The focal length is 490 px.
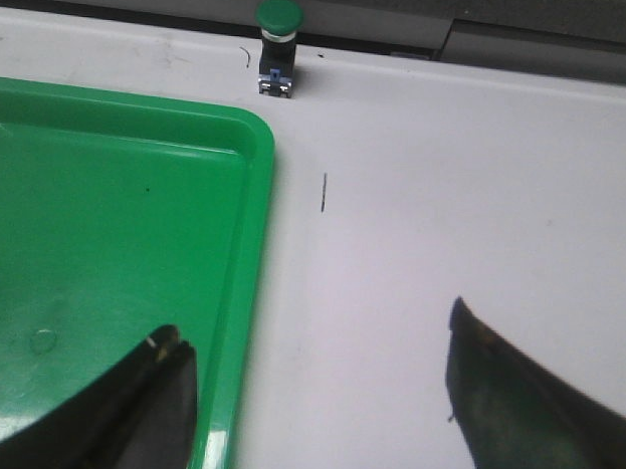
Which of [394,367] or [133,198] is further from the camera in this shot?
[133,198]

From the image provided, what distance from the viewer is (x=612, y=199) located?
42.8 centimetres

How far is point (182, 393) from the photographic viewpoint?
10.6 centimetres

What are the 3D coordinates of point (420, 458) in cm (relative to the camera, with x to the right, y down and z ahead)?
(6.7, 13.9, 31.4)

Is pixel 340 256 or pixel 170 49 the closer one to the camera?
pixel 340 256

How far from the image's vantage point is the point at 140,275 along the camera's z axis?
0.349 meters

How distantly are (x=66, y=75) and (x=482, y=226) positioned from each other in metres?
0.377

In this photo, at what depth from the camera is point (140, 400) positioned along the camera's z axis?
0.086 m

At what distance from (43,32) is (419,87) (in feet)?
1.155

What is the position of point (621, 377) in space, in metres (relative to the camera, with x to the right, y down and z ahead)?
(0.215, 0.099, 0.353)

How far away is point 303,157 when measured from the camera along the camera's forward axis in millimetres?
416

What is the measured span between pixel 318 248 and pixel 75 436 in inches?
12.15

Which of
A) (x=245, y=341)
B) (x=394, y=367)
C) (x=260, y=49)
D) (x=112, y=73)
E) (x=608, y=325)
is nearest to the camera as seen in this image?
(x=245, y=341)

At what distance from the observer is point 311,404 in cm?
32.2

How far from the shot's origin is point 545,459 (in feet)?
0.235

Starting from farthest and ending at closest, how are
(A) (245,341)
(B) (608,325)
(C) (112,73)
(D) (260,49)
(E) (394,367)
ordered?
(D) (260,49), (C) (112,73), (B) (608,325), (E) (394,367), (A) (245,341)

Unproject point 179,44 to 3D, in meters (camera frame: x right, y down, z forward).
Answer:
(-0.126, -0.178, 0.462)

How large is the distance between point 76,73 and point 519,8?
0.387m

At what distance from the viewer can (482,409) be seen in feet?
0.313

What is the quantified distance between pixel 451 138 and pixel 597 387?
226mm

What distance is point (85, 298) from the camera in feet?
1.108

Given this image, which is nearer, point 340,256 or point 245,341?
point 245,341

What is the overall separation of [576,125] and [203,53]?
13.98 inches
